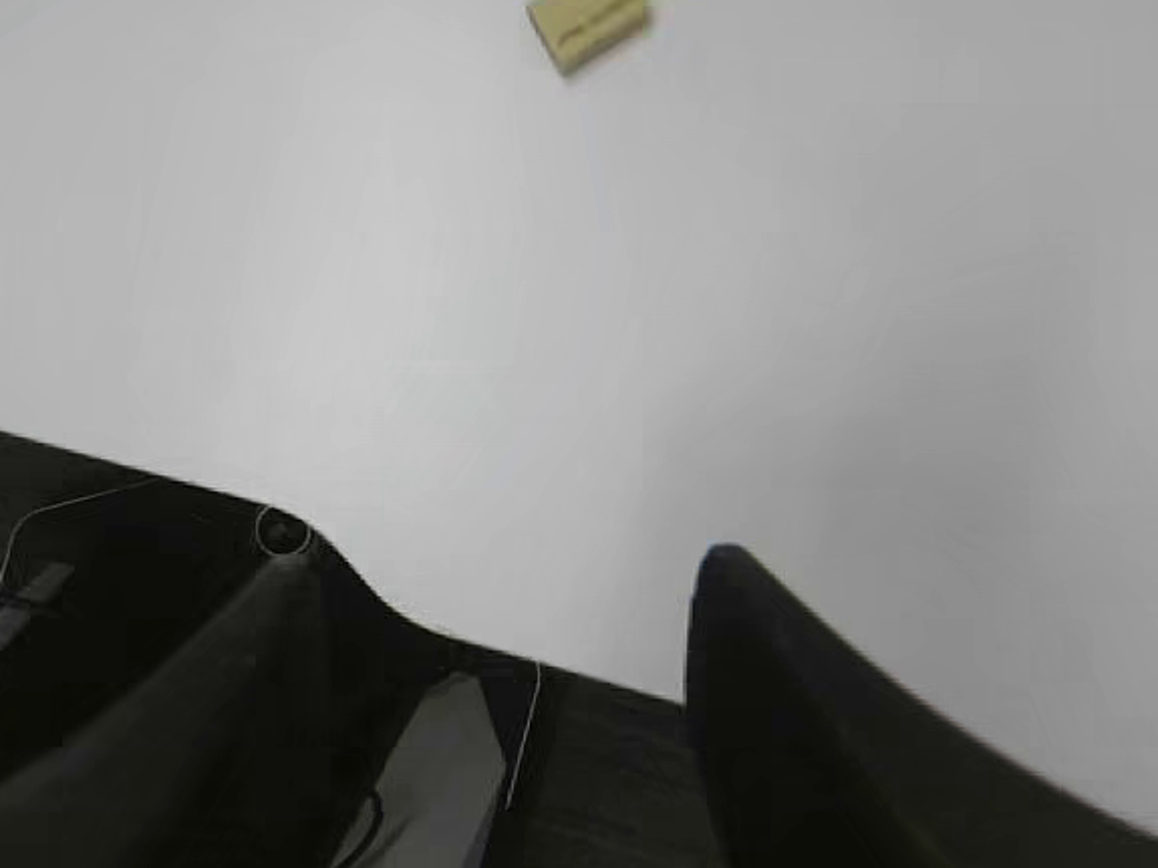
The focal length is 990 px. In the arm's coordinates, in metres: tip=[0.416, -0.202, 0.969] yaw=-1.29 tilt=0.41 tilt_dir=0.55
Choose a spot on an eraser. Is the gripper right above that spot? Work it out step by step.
Eraser: at (589, 19)
Where the gripper would land: (565, 483)
Gap right in the picture: about 0.008 m
Gap up in the picture: about 0.136 m
Picture right, in the arm's axes = (cos(yaw), sin(yaw)) = (cos(-1.29), sin(-1.29)) = (0.277, -0.961)
Picture up, in the arm's axes = (-sin(yaw), cos(yaw)) = (0.961, 0.277)
Move = gap right * picture right + gap up * picture up = 0.008 * (0.277, -0.961) + 0.136 * (0.961, 0.277) = (0.133, 0.030) m
New position = tip + move = (0.416, -0.202) + (0.133, 0.030) = (0.549, -0.172) m
Distance to move = sqrt(0.133^2 + 0.030^2) = 0.136 m
Lined up (within 0.02 m)? 0.136 >= 0.02, so no
